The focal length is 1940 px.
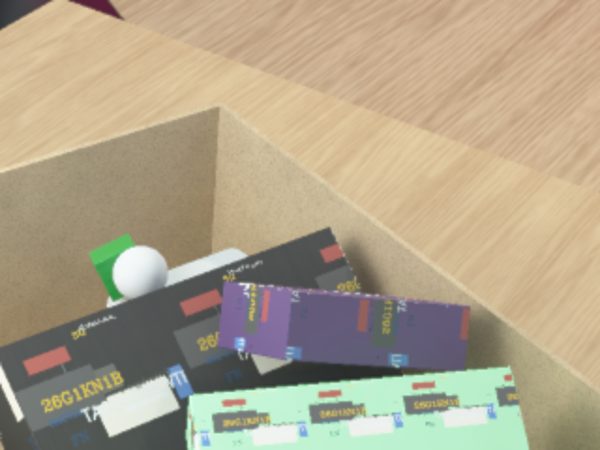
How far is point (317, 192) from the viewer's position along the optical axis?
149.3 cm

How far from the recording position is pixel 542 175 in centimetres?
184.3

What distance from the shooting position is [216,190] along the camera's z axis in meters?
1.61

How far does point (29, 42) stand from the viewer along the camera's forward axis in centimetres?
198.8

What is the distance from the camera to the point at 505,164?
6.087 feet

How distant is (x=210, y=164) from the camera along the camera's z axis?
1.60 meters

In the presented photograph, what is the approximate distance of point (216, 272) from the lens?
1.39 m

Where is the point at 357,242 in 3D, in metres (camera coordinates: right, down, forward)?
(0.043, 0.013, 1.470)

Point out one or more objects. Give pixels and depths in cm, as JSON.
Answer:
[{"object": "ball", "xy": [139, 272], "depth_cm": 141.6}, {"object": "box", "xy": [344, 327], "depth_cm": 129.2}]

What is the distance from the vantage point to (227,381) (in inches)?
53.64
